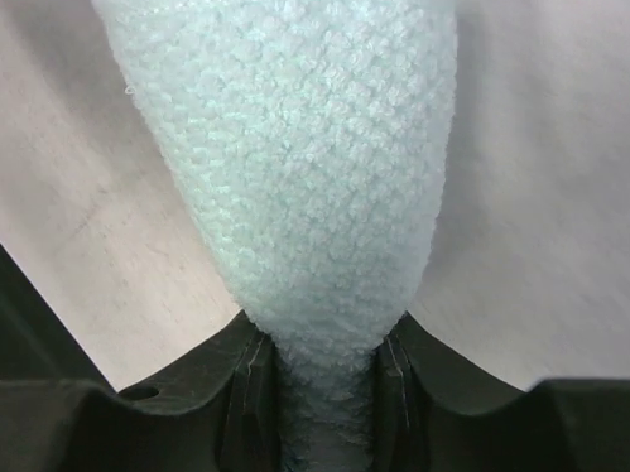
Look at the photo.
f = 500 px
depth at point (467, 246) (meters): 0.149
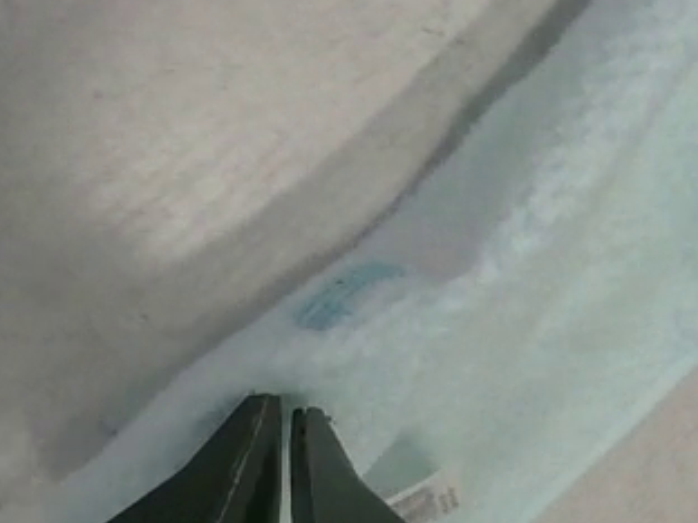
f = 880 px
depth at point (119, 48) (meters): 0.150
